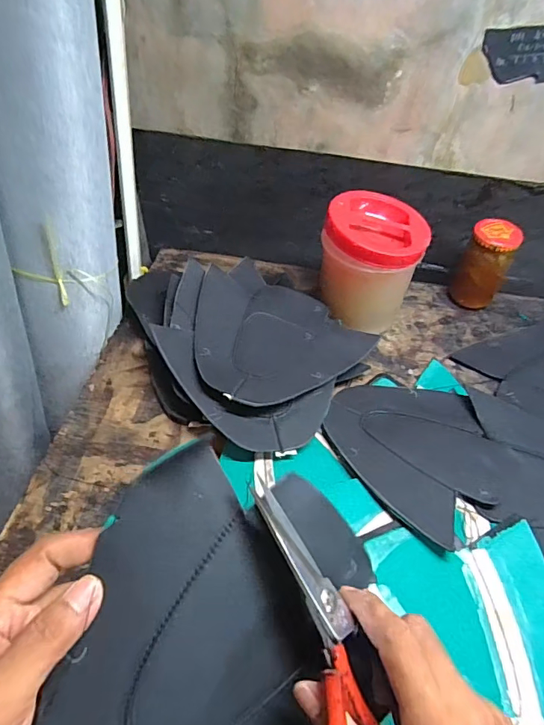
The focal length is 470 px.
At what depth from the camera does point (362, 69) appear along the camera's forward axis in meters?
0.564

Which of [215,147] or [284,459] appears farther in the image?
[215,147]

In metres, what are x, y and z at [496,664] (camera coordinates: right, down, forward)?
(0.159, 0.214, 0.330)

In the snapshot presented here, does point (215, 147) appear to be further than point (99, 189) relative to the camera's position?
Yes

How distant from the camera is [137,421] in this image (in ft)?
1.652

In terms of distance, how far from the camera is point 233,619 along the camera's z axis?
0.815ft

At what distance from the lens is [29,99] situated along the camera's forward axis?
43.0 cm

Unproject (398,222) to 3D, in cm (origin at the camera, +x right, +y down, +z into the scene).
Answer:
(15.3, -17.0, 56.5)

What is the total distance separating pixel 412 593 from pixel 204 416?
0.798 ft

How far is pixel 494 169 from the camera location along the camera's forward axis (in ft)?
2.045

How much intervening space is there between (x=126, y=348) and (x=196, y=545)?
1.224ft

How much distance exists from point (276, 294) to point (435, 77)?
316 millimetres

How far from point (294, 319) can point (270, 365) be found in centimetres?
8.7

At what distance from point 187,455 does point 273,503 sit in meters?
0.054

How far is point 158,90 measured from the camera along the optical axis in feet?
2.035

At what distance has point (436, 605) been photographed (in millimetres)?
356

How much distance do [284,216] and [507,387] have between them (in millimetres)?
397

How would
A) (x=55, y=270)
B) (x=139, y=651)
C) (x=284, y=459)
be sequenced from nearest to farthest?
(x=139, y=651) → (x=284, y=459) → (x=55, y=270)

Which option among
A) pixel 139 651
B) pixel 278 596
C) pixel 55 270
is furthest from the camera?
pixel 55 270

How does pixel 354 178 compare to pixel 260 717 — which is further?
pixel 354 178

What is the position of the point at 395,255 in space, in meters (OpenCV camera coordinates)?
(0.139, -0.120, 0.524)

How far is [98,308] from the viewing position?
0.558 m

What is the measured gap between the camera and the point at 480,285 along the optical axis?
2.029ft
